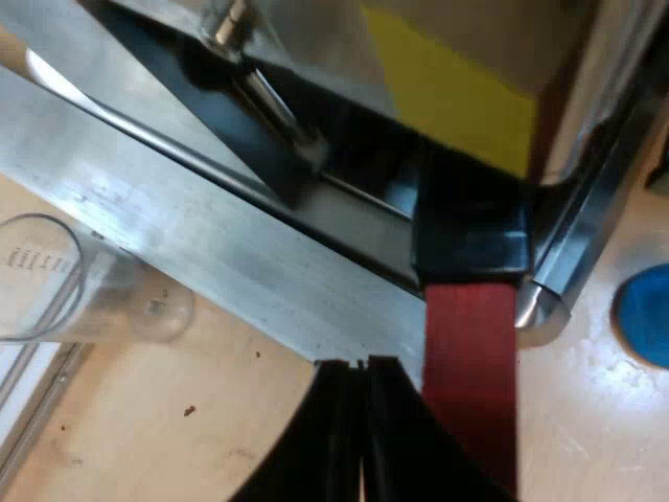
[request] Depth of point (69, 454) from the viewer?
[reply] That's 14.1 inches.
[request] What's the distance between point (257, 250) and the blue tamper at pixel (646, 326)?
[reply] 7.3 inches or so.
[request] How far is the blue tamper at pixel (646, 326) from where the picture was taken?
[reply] The blue tamper at pixel (646, 326) sits about 11.8 inches away.
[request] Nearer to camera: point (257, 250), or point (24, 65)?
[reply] Point (257, 250) is in front.
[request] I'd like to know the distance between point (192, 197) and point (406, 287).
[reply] About 4.5 inches, straight-line.
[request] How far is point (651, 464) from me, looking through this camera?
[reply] That's 11.8 inches.
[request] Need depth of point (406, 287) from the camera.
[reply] Roughly 11.2 inches from the viewpoint.
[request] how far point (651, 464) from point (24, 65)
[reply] About 15.3 inches apart.
